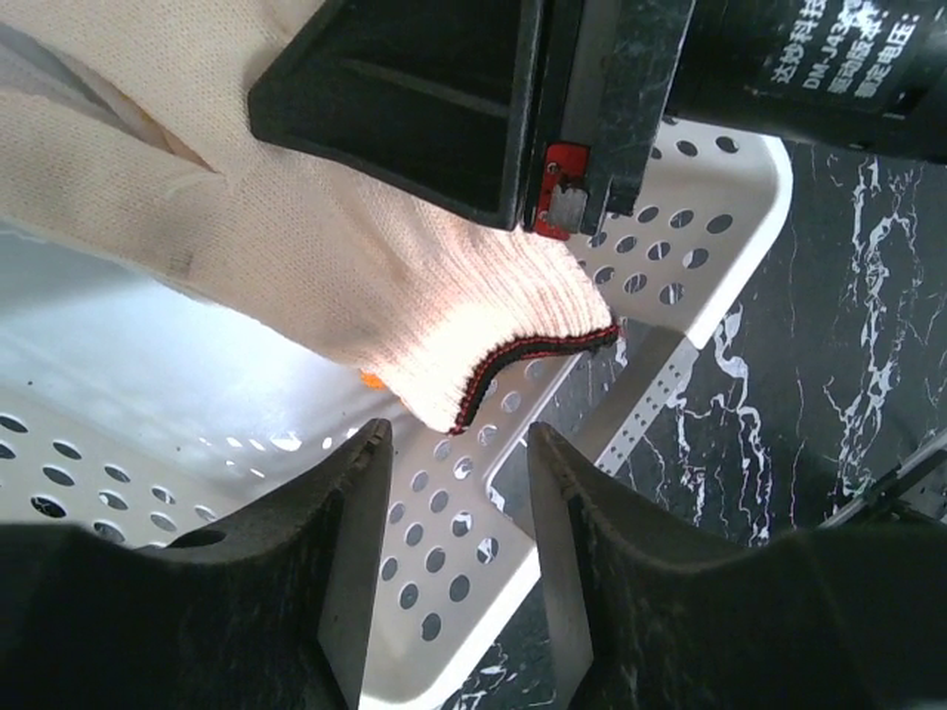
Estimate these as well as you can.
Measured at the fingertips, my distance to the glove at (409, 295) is 39 millimetres.
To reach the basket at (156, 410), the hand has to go left.
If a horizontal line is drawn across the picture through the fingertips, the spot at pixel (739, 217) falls above it.
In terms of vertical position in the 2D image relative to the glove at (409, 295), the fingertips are further down.
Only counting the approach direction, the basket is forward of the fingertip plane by 26 millimetres.
